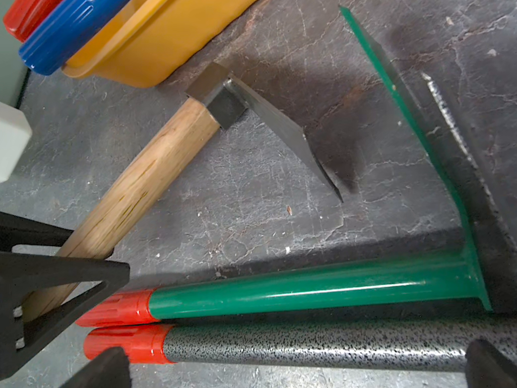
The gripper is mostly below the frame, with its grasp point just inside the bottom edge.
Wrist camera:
> How far is the small hoe @ (152, 171) displaced sideways from the gripper fingers, in centimeters?
left 9 cm
> How much farther forward along the approach axis is the small hoe @ (152, 171) than the fingertips, in centimeters?
14 cm
> How far off are the gripper fingertips from the green hoe @ (305, 287), in centimeters?
10 cm
> How far apart are the fingertips and the grey hoe @ (341, 341), in centimeters?
8 cm
> Is the storage box @ (195, 3) positioned less than 30 cm from the arm's fingertips?
yes
